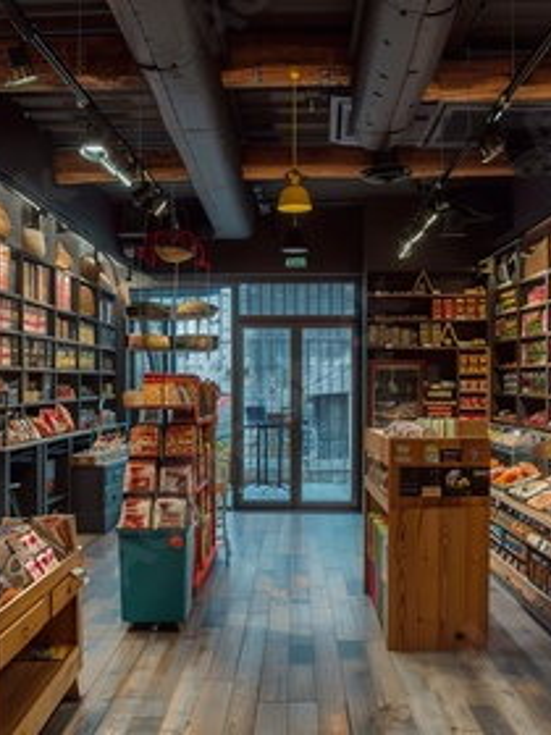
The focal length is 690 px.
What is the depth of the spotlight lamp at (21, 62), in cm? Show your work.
Opposite edges: (20, 42), (20, 87)
Physical span ≈ 25.6 cm
Span in the image = 87 - 42 = 45 px
Distance from the camera = focal length * physical span / span in the image = 690 * 25.6 / 45 = 392.5 cm
